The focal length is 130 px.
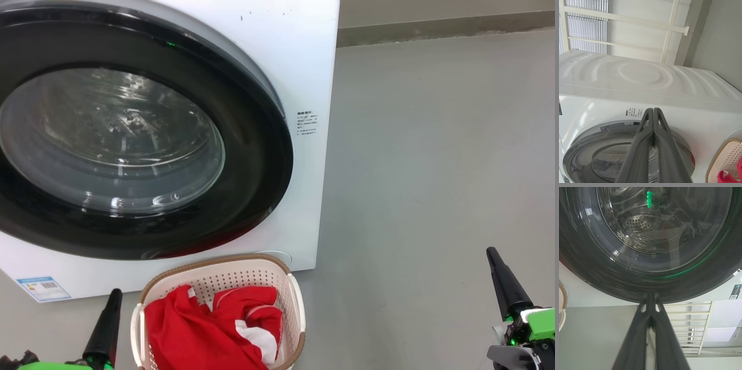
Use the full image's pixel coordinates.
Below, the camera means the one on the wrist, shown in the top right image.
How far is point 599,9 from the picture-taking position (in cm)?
102.1

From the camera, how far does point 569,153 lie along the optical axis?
0.389 m

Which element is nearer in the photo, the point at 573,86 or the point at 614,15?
the point at 573,86

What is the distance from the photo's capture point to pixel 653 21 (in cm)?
107.2

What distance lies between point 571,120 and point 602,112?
0.337 ft

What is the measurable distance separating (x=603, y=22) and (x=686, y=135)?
1091 millimetres

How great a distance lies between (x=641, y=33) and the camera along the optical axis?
3.683 feet

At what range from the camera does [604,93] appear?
0.382m

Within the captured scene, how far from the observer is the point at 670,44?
1.171 m

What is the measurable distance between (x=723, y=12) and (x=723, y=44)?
0.725 ft

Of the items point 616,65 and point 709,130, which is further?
point 616,65

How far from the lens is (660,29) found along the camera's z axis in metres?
1.115

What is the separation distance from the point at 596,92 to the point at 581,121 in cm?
10.3

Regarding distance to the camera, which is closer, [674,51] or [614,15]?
[614,15]

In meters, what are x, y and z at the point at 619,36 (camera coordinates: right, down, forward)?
(-0.269, -0.485, 1.122)

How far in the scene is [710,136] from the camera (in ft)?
1.481

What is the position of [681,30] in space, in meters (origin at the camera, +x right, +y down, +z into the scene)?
(0.257, -0.504, 1.060)
